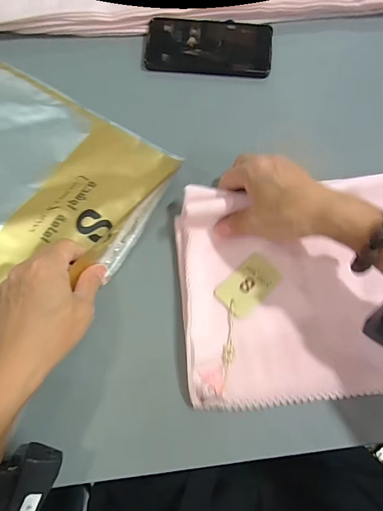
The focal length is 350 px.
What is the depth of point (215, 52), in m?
0.46
